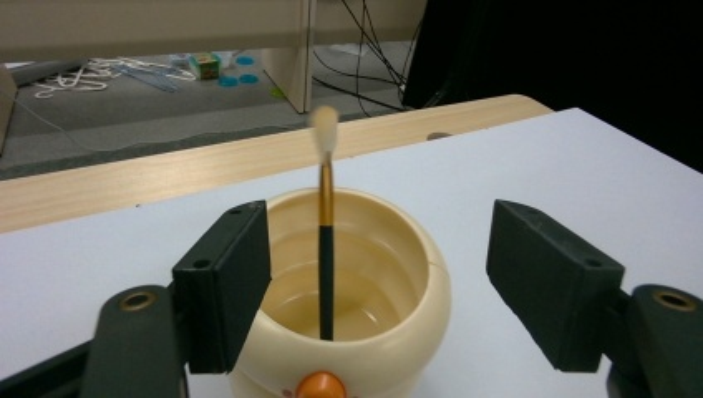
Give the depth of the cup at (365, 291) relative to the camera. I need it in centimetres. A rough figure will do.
The depth is 22 centimetres.

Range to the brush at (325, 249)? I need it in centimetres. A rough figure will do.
Its depth is about 17 centimetres.

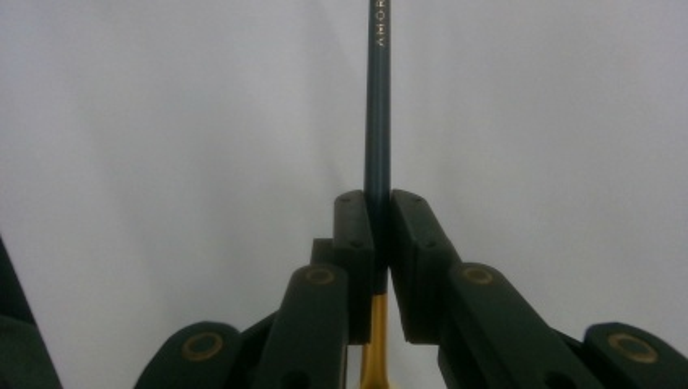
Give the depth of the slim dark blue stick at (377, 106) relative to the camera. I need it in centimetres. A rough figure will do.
The depth is 9 centimetres.

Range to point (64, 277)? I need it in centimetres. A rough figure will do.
Its depth is about 15 centimetres.

